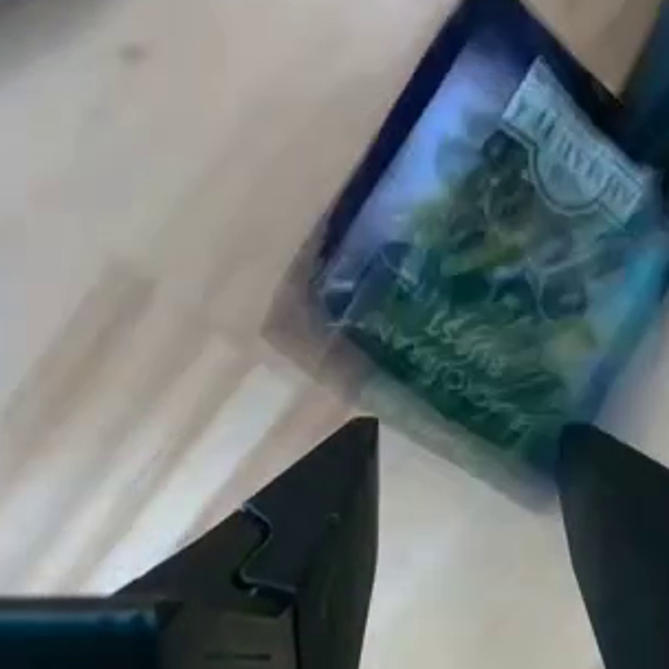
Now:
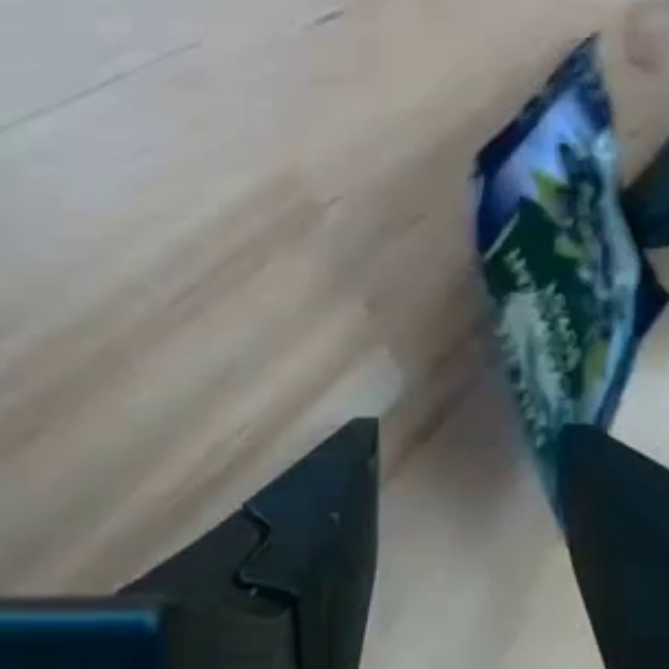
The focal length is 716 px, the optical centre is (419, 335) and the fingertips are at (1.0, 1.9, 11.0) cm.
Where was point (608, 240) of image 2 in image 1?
[557, 201]
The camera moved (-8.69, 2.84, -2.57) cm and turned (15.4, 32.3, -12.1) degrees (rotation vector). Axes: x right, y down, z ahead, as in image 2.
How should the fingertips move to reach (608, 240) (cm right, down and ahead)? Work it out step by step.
In image 1: (557, 201)
Lens distortion: small
Without the rotation = (557, 201) rotated by (-15.4, -32.3, 12.1) degrees = (145, 385)
Shift in x = 145 - 608 = -463 px
Pixels from centre = 145 - 419 = -274 px
Depth = (focal length · move right - pixels from centre · move ahead) / shift = (716 · (-8.69) - (-274) · (-2.57)) / (-463) = (-6222.04 - 704.18) / (-463) = -6926.22 / (-463) = 15.0 cm
Right of the camera = (x - centre x) · depth / focal length = (608 - 419) · 15.0 / 716 = 4.0 cm
Down from the camera = (y - centre y) · depth / focal length = (240 - 335) · 15.0 / 716 = -2.0 cm
From the fingertips = (right, down, depth) - fingertips = (4.0, -2.0, 15.0) - (1.0, 1.9, 11.0) = (3.0, -3.9, 4.0) cm
Is that point where the fingertips would close? no
